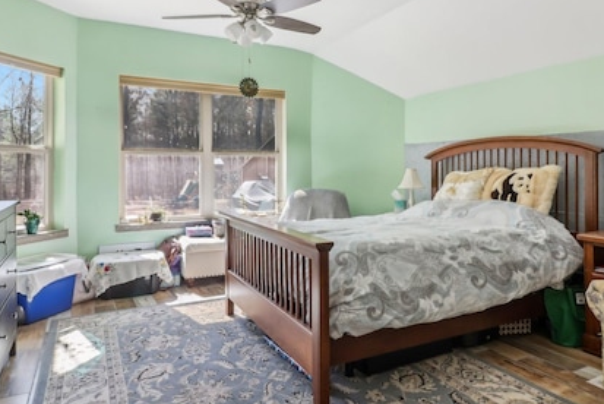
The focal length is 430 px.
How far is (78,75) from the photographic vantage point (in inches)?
167

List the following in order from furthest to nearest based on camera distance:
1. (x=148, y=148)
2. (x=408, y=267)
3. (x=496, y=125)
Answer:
(x=148, y=148), (x=496, y=125), (x=408, y=267)

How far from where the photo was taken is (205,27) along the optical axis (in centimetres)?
443

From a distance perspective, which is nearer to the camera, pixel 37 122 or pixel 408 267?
pixel 408 267

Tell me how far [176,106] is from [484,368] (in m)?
3.92

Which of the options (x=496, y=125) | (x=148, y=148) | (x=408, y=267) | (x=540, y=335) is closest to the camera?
(x=408, y=267)

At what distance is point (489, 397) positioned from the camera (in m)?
2.22

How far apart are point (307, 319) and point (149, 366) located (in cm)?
107

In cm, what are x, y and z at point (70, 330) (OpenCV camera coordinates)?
(-169, 93, 327)

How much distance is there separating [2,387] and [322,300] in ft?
6.01

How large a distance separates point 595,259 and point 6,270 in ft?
11.6

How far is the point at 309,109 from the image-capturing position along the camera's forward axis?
544cm

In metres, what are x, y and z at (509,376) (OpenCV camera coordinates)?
(1.16, 0.97, 2.43)

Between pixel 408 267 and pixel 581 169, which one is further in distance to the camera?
pixel 581 169

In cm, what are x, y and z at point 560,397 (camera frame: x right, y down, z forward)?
(131, 98, 220)

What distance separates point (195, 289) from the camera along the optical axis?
437cm

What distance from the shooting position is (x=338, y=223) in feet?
11.0

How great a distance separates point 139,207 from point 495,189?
11.7ft

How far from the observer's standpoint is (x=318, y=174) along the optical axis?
214 inches

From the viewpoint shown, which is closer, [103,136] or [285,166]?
[103,136]

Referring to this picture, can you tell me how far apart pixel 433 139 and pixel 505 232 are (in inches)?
75.0

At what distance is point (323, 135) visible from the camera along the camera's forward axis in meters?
5.37

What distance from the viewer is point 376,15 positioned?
392cm
